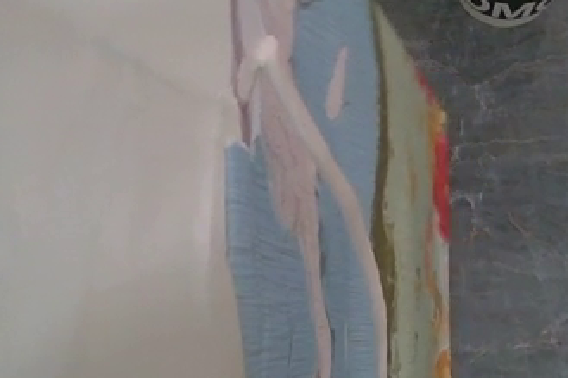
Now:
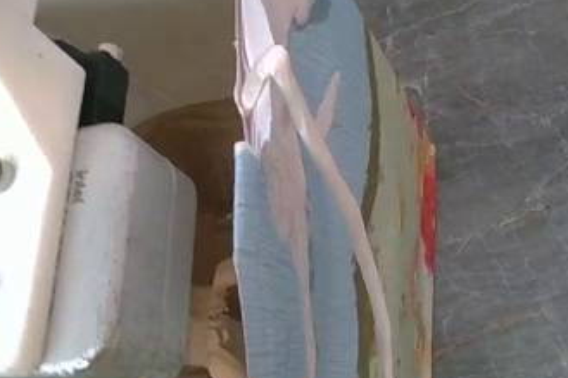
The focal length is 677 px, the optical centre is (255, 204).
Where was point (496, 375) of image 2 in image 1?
out of view
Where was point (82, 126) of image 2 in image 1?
moved
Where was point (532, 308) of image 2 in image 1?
out of view
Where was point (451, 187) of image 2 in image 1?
[480, 300]
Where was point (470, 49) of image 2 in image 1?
[526, 180]
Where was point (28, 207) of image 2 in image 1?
moved
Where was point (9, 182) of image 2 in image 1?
moved
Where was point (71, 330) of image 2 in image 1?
moved
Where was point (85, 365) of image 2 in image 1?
moved
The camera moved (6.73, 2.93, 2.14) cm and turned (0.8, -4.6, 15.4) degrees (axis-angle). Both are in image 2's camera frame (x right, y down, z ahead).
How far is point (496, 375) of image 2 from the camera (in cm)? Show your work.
In image 1: out of view, so can't triangulate
Depth ≈ 32.7 cm
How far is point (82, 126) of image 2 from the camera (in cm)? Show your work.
In image 1: it moved, so can't triangulate
Depth ≈ 11.2 cm
